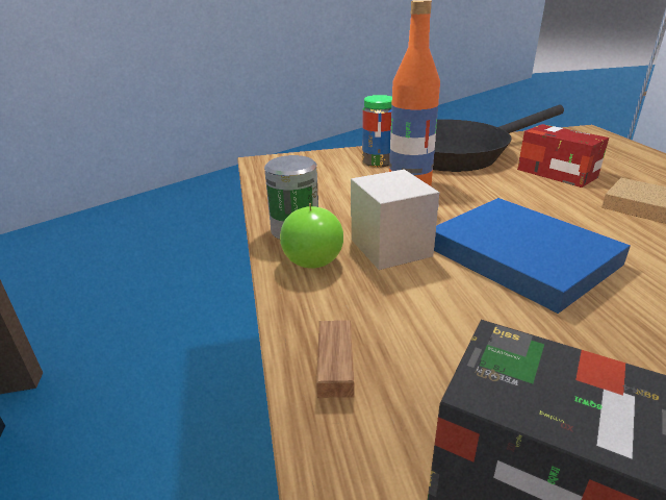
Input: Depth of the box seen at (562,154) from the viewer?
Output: ~840 millimeters.
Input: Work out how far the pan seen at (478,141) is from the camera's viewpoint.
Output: ~1045 millimeters.
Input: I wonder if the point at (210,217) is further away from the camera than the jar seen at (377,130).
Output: Yes.
